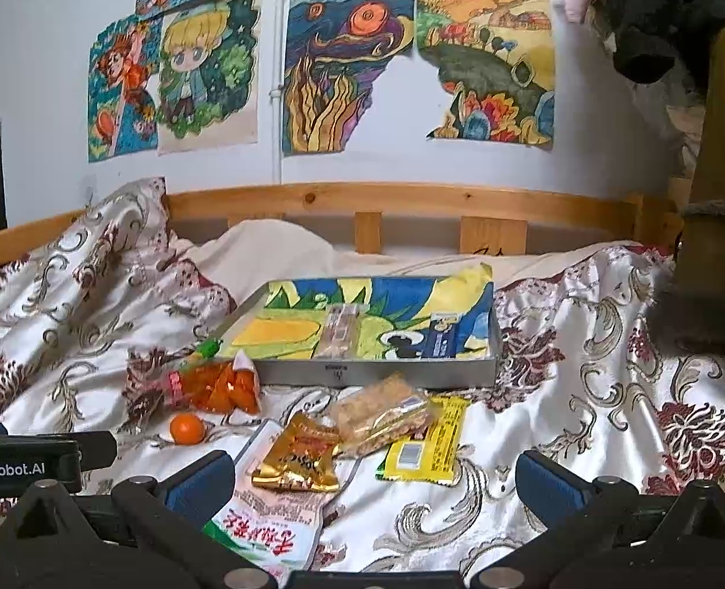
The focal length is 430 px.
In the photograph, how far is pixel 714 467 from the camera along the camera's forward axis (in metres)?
0.24

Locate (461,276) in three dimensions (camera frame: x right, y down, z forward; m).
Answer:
(0.147, -0.029, 0.642)

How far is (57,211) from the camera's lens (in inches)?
39.85

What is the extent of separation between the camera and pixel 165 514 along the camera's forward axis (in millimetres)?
68

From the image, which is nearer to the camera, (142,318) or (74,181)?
(142,318)

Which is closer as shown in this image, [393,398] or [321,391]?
[393,398]

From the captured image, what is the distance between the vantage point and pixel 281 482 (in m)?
0.29

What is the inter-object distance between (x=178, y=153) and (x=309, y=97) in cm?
32.6

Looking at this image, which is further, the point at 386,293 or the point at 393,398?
the point at 386,293

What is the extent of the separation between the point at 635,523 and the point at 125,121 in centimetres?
115.1

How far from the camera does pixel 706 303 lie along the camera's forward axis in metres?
0.32

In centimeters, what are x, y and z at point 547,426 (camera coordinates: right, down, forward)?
(16.3, 11.3, 34.5)

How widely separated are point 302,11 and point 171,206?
1.613 feet

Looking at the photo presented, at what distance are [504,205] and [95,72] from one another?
1050mm

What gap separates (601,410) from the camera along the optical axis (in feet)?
1.20

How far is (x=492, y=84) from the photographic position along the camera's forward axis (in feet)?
2.39

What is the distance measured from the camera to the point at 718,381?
1.018 ft

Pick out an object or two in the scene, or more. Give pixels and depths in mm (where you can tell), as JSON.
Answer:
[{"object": "gold foil packet", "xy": [300, 453], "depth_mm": 323}, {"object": "clear-wrapped rough crispy bar", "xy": [380, 414]}, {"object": "yellow packet", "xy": [427, 443], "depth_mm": 322}, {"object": "tray", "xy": [371, 372], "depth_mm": 446}]
